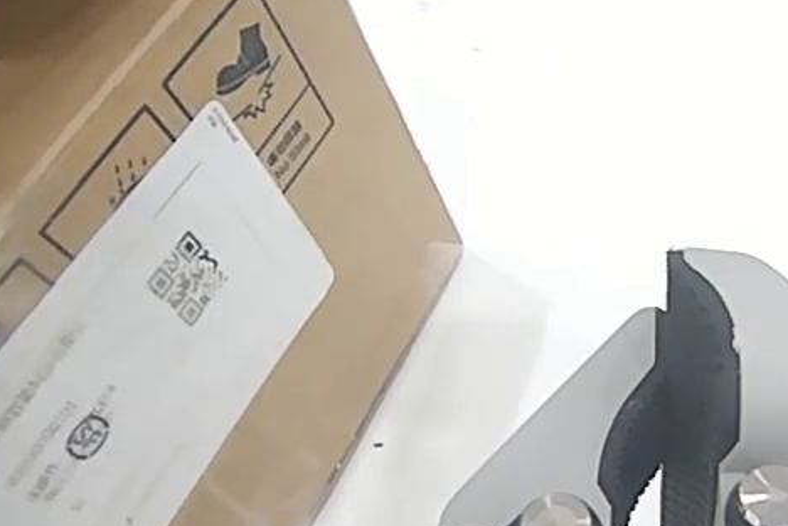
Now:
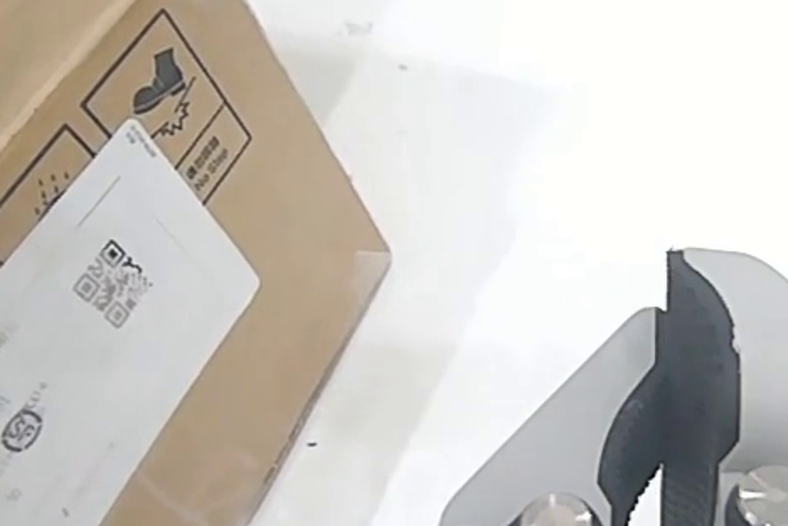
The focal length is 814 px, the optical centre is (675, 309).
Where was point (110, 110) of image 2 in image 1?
[192, 90]
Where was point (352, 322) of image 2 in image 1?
[423, 316]
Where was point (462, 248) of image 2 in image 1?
[538, 242]
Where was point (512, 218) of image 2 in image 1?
[591, 211]
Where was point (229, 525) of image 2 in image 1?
out of view
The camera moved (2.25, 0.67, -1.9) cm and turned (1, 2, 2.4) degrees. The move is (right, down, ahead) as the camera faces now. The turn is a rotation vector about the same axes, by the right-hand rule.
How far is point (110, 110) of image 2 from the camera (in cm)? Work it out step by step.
Match in image 1: (192, 90)
Lens distortion: too large to triangulate
Depth ≈ 19.2 cm
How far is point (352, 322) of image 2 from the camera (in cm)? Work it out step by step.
Match in image 1: (423, 316)
Lens distortion: small
Corrected for the turn = (423, 316) rotated by (-1, -2, -2.4) degrees = (392, 342)
Parallax in x = 392 - 352 = 40 px
Pixels from centre = 392 - 675 = -283 px
Depth = (focal length · move right - pixels from centre · move ahead) / parallax = (814 · 2.25 - (-283) · (-1.9)) / 40 = (1831.5 - 537.7) / 40 = 1293.8 / 40 = 32.3 cm
